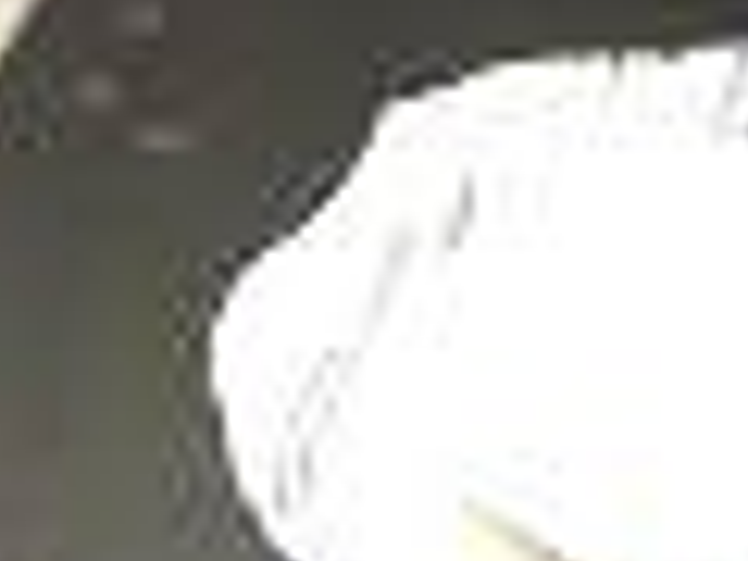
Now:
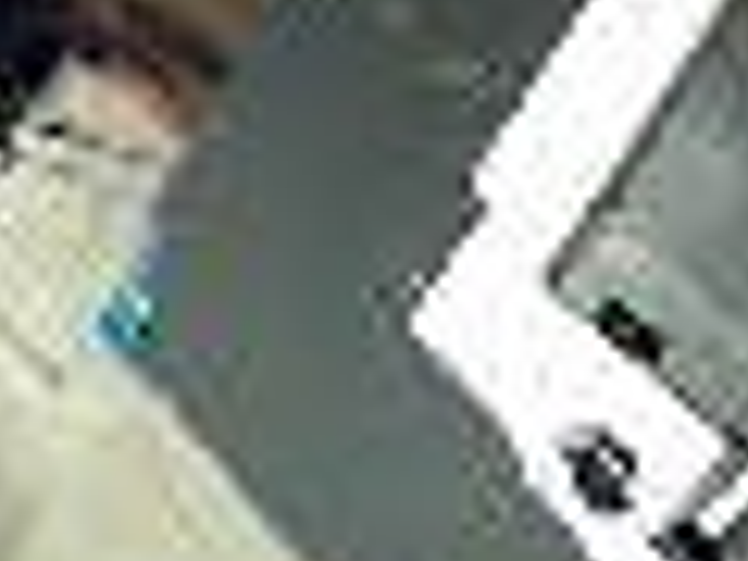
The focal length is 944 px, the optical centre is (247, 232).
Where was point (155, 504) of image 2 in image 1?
out of view
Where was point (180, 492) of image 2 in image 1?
out of view
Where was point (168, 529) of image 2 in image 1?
out of view
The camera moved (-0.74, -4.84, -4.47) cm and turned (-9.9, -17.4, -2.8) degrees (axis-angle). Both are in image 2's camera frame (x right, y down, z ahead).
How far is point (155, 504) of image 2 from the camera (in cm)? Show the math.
In image 1: out of view, so can't triangulate
Depth by eye ≈ 182.3 cm
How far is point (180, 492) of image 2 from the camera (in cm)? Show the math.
In image 1: out of view, so can't triangulate
Depth by eye ≈ 177.6 cm
